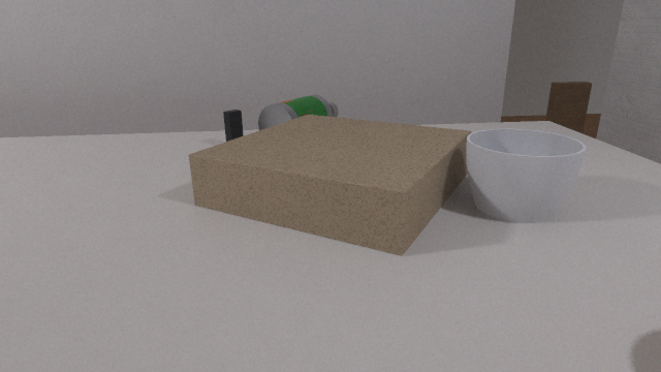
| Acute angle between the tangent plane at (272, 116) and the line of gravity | 0° |
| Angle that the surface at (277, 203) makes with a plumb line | 0° |
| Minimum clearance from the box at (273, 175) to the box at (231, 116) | 10 centimetres |
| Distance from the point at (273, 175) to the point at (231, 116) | 27 centimetres |
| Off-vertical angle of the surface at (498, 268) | 90° |
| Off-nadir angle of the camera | 70° |
